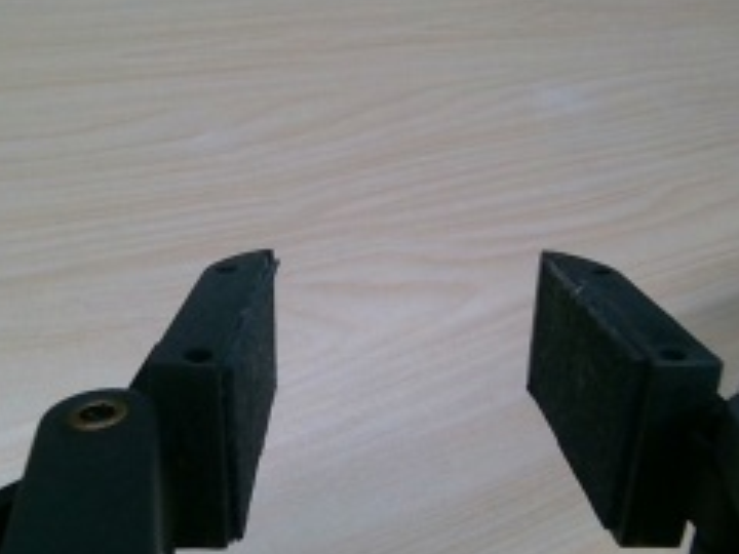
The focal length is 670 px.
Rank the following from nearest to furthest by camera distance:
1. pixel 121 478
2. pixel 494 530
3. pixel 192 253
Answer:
1. pixel 121 478
2. pixel 494 530
3. pixel 192 253

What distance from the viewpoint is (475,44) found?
40.8cm

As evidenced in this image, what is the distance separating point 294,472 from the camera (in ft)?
0.67

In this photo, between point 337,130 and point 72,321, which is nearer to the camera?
point 72,321

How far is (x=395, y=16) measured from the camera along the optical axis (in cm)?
41.3

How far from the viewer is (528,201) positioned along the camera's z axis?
316 mm

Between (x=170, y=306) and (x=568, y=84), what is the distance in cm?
27.4

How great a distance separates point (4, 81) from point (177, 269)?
0.454 ft

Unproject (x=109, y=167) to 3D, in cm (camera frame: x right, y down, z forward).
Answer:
(-10.9, -4.5, 28.0)

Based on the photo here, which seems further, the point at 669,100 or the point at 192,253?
the point at 669,100

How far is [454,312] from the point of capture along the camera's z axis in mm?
261

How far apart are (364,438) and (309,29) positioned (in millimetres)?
258

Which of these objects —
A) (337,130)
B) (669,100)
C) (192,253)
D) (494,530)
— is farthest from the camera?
(669,100)

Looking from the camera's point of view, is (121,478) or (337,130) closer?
(121,478)

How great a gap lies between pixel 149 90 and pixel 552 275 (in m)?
0.27

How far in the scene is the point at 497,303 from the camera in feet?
0.88

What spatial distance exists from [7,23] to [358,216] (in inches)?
8.17

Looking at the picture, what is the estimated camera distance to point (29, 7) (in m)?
0.35

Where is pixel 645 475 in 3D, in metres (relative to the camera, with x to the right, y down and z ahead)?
(0.034, 0.025, 0.082)

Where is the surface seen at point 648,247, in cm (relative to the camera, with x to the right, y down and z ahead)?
(12.8, -1.3, 31.0)

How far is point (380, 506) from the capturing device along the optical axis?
0.662ft

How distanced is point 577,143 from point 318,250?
0.17 m

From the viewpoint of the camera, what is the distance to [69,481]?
61 millimetres
